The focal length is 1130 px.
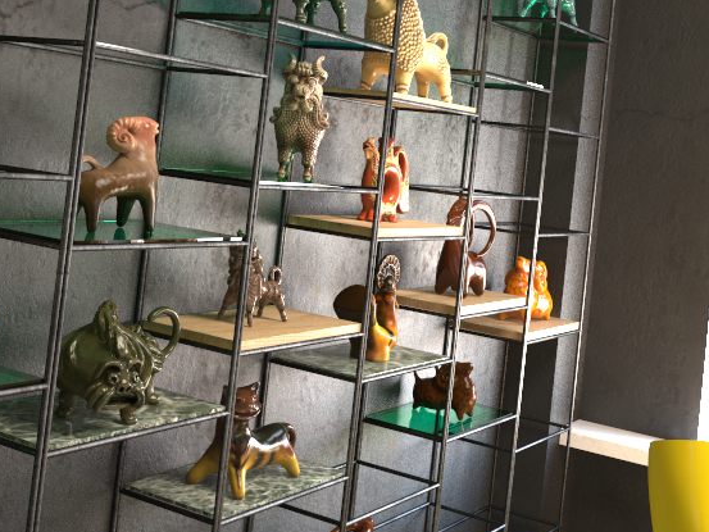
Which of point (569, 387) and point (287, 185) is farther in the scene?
point (569, 387)

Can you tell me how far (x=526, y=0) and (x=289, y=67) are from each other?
1.50 meters

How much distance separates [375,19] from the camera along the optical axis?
279 cm

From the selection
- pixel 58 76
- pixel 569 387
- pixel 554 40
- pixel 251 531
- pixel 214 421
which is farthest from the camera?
pixel 569 387

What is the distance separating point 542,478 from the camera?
4.15 meters

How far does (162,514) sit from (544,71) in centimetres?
222

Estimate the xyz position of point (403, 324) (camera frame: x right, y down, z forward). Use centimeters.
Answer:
(15, 17, 347)

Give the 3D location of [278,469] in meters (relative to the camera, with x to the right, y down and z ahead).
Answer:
(-0.18, 0.46, 2.71)

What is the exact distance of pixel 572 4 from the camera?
12.5 feet

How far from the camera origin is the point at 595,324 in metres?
4.32

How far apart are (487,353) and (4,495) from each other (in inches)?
84.7

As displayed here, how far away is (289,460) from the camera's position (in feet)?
8.67

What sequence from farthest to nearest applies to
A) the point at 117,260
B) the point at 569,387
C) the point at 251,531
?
the point at 569,387 → the point at 251,531 → the point at 117,260

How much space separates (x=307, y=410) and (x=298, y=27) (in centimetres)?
116

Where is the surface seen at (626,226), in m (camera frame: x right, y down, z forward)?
(1.01, -0.15, 4.24)

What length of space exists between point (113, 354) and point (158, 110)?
0.62 meters

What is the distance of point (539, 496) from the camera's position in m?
4.16

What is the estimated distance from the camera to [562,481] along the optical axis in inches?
170

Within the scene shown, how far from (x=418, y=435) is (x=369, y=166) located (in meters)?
0.80

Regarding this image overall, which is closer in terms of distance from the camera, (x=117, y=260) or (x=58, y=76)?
(x=58, y=76)

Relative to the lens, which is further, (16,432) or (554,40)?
(554,40)

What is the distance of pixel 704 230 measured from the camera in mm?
4096

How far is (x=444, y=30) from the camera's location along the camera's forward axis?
343cm
